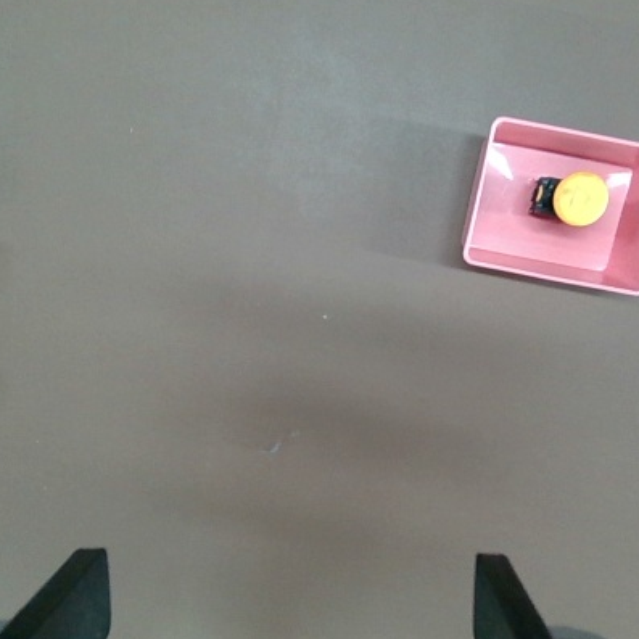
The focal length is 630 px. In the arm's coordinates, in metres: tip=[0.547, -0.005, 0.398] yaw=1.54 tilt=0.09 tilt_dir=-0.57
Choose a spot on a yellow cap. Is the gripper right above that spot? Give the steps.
Yellow cap: pixel (580, 198)
Going straight down, the gripper lands at: (343, 321)
Offset right in the picture ≈ 0.174 m
Offset up in the picture ≈ 0.102 m
Picture right, in the arm's axes = (cos(yaw), sin(yaw)) = (cos(1.54), sin(1.54)) = (0.031, 1.000)
Picture up, in the arm's axes = (-sin(yaw), cos(yaw)) = (-1.000, 0.031)
Move = offset right * picture right + offset up * picture up = 0.174 * (0.031, 1.000) + 0.102 * (-1.000, 0.031) = (-0.097, 0.177) m
Target = tip + move = (0.547, -0.005) + (-0.097, 0.177) = (0.450, 0.172) m
Distance to move = sqrt((-0.097)^2 + 0.177^2) = 0.202 m
Lined up (within 0.02 m)? 0.202 >= 0.02, so no
